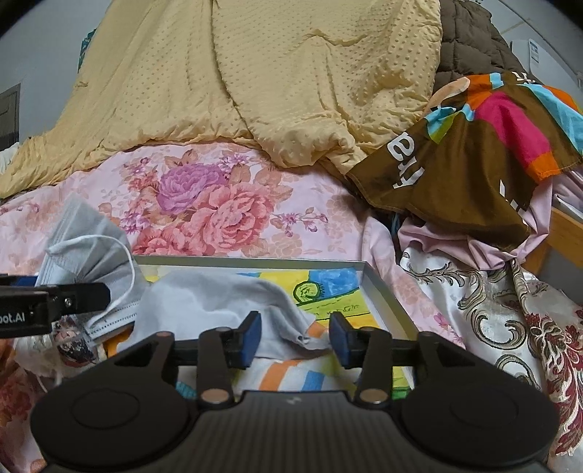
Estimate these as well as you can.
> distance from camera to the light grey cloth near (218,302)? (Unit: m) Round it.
~0.16 m
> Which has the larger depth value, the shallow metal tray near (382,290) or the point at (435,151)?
The point at (435,151)
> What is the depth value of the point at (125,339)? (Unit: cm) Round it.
~15 cm
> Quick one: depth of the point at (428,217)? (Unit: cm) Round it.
~37 cm
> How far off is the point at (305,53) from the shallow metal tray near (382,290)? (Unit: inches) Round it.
~29 in
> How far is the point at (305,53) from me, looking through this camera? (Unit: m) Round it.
~0.65 m
